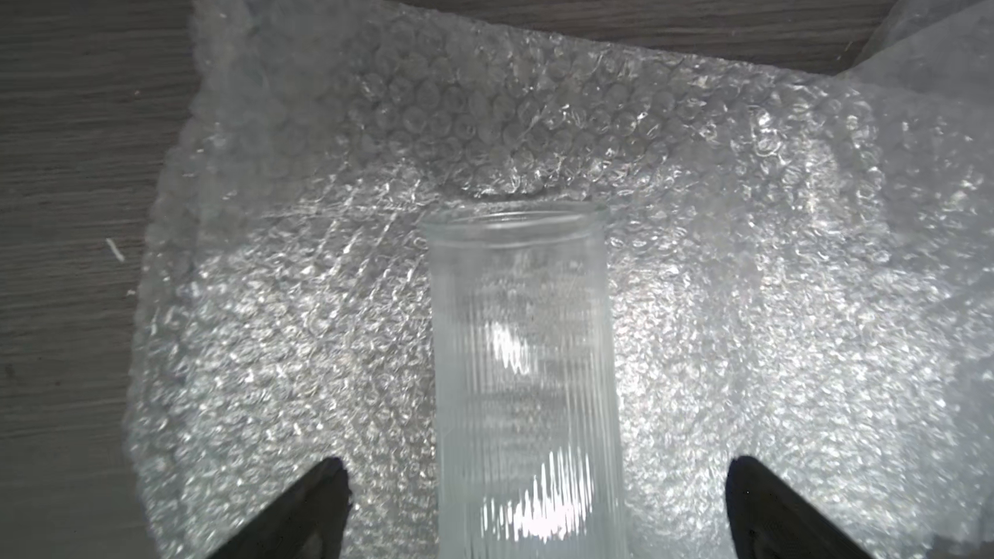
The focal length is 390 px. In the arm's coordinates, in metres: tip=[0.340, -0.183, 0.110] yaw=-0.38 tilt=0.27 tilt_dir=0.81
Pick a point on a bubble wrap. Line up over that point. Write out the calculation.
Bubble wrap: at (842, 237)
Spot straight below the gripper: (511, 338)
Offset right in the image ≈ 0.147 m
Offset up in the image ≈ 0.040 m
Image right, in the arm's axes = (cos(yaw), sin(yaw)) = (cos(-0.38), sin(-0.38)) = (0.929, -0.371)
Image up, in the arm's axes = (-sin(yaw), cos(yaw)) = (0.371, 0.929)
Move = offset right × image right + offset up × image up = 0.147 × (0.929, -0.371) + 0.040 × (0.371, 0.929) = (0.151, -0.017) m
New position = tip + move = (0.340, -0.183) + (0.151, -0.017) = (0.491, -0.200) m
Length of the move = √(0.151² + (-0.017)²) = 0.152 m
Lined up to begin with (within 0.02 m)? 0.152 ≥ 0.02, so no
